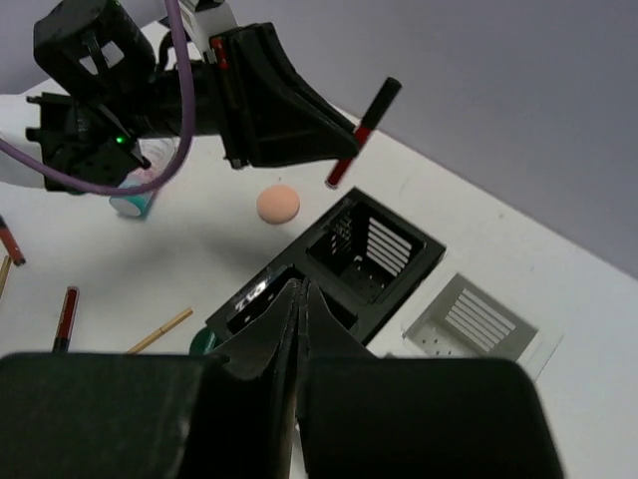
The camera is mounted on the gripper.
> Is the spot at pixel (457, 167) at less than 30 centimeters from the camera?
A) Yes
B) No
B
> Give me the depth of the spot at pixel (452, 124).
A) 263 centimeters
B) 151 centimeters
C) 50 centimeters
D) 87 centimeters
C
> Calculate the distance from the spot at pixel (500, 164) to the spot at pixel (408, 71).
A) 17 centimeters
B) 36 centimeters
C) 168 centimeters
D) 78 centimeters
A
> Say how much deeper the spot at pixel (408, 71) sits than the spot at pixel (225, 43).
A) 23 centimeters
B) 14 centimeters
A
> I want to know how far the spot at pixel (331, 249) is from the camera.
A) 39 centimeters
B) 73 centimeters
A
